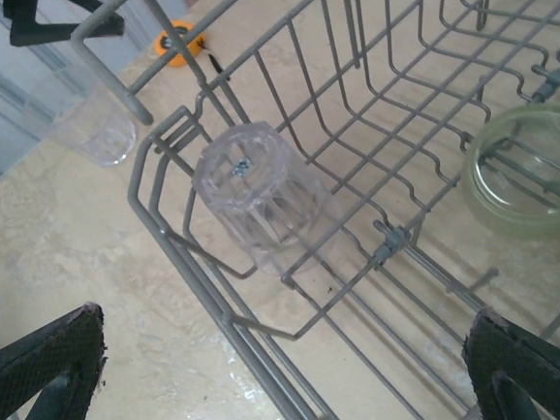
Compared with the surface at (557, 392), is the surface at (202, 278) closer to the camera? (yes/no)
no
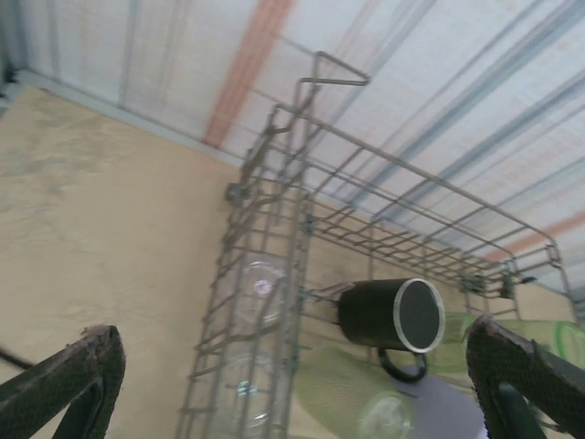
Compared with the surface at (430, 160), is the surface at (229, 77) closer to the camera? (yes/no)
yes
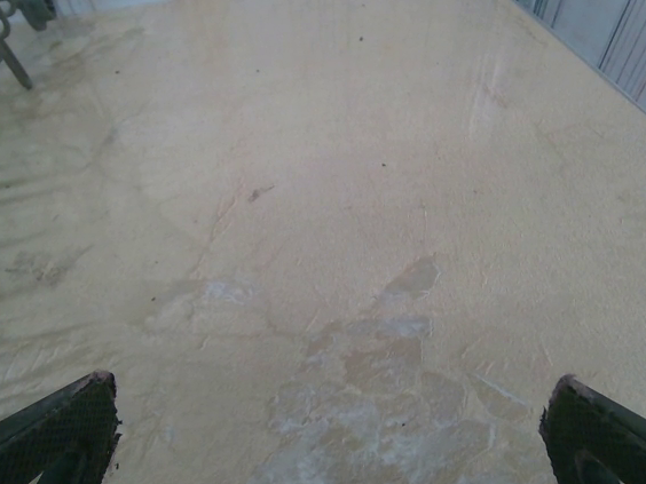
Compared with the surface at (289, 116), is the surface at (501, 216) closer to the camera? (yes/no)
yes
